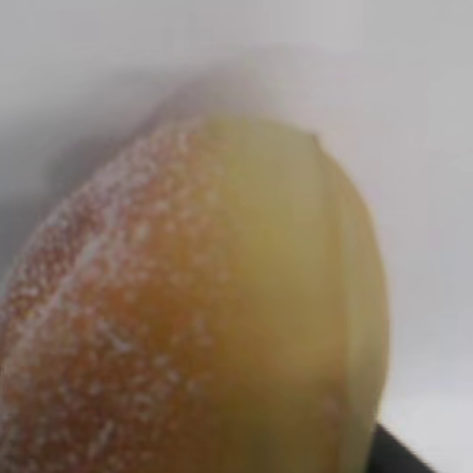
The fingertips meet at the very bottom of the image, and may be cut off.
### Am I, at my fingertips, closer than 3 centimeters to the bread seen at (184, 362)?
no

